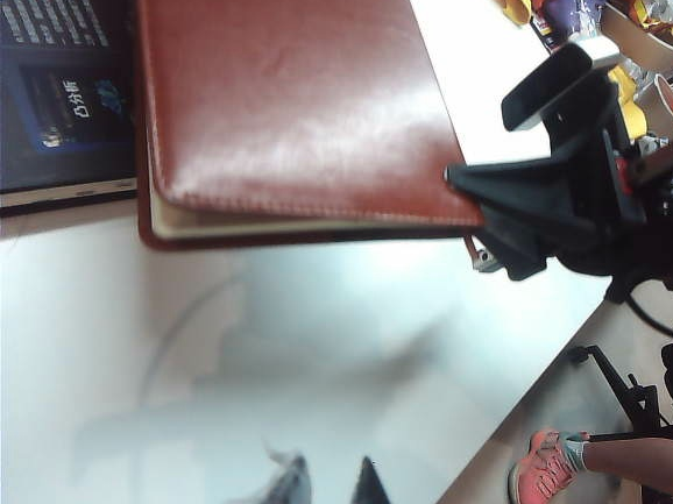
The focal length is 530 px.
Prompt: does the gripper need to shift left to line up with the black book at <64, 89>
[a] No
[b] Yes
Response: [b]

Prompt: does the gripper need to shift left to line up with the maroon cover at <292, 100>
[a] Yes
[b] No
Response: [a]

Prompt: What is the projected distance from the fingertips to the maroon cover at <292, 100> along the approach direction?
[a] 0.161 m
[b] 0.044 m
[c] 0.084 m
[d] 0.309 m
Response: [a]

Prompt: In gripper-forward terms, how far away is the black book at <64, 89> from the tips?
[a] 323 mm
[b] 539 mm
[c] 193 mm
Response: [c]

